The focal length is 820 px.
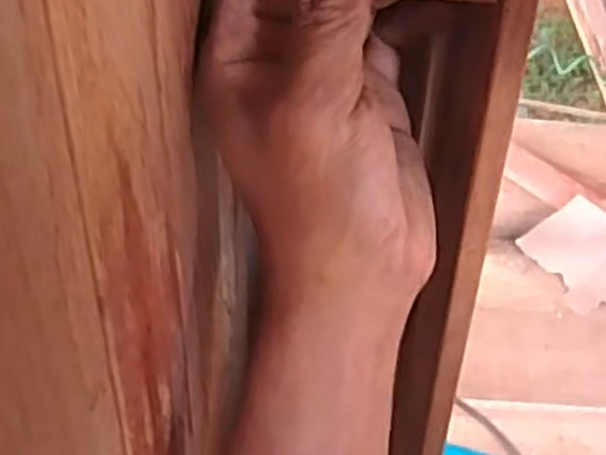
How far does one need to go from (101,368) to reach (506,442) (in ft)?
3.058

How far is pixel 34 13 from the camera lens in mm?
155

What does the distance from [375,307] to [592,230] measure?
1.187m

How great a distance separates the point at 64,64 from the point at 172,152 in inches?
3.93

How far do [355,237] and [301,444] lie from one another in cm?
7.4

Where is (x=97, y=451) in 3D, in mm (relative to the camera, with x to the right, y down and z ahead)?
(-51, 57, 221)

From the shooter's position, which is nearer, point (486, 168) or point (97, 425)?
point (97, 425)

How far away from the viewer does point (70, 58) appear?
174 mm

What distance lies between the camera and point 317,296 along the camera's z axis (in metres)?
0.266

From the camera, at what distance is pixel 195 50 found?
28.1 cm

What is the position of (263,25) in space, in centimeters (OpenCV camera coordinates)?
(-1.2, -6.6, 26.8)

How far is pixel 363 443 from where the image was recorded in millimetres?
287

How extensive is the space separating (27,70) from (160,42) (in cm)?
9.2

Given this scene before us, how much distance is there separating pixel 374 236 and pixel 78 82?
112 mm

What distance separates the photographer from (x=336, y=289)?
0.266 m

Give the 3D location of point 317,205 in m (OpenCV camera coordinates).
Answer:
(0.005, -0.007, 0.252)

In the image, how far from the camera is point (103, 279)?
212mm

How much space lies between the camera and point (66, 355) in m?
0.191

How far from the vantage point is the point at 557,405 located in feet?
3.668
